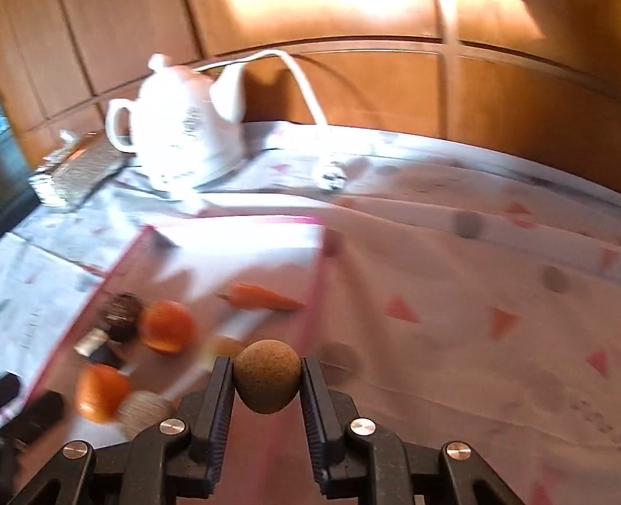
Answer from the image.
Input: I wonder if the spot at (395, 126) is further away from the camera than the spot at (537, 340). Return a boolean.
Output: True
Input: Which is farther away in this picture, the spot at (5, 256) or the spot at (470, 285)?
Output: spot at (5, 256)
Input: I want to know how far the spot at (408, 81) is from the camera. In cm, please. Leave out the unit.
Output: 37.3
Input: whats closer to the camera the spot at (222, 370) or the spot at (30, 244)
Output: spot at (222, 370)
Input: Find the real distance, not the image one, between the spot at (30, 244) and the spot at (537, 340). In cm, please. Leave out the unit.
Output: 71.8
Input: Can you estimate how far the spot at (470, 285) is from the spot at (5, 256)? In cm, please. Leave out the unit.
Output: 72.2
